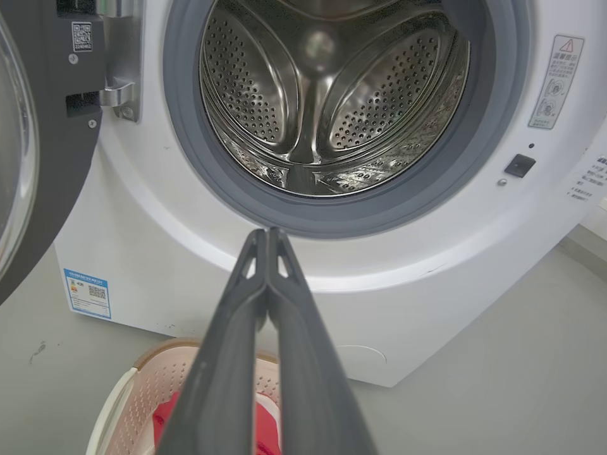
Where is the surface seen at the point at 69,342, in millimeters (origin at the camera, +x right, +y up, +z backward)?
(-401, -199, -500)

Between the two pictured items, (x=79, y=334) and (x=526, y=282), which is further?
(x=526, y=282)

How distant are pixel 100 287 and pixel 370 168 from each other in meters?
0.578

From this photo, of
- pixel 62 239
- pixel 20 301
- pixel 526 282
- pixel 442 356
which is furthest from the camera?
pixel 526 282

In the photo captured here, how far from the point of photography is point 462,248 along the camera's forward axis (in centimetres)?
40.6

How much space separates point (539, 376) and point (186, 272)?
87.5cm

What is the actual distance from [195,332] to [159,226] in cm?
22.9

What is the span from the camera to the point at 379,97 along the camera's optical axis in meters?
0.683

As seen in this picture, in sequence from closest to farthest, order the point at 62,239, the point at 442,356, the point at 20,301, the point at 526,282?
the point at 62,239, the point at 20,301, the point at 442,356, the point at 526,282

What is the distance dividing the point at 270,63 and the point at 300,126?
0.149 metres

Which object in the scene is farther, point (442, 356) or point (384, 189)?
point (442, 356)

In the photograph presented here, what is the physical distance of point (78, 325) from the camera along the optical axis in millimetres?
523

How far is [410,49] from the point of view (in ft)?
2.061

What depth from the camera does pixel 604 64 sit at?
0.911 feet

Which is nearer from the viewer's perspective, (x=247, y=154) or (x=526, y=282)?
(x=247, y=154)

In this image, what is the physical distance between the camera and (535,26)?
0.269 metres

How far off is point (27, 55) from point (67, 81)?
0.119 feet

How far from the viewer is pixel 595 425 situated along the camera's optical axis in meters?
0.732

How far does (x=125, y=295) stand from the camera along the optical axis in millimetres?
474

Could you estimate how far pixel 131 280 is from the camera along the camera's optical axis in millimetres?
449

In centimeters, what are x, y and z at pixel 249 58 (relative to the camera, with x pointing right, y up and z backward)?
(-11.2, 35.1, -62.9)

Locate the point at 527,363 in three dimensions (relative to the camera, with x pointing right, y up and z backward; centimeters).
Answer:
(55.5, -33.9, -82.0)

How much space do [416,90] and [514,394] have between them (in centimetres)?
70.7
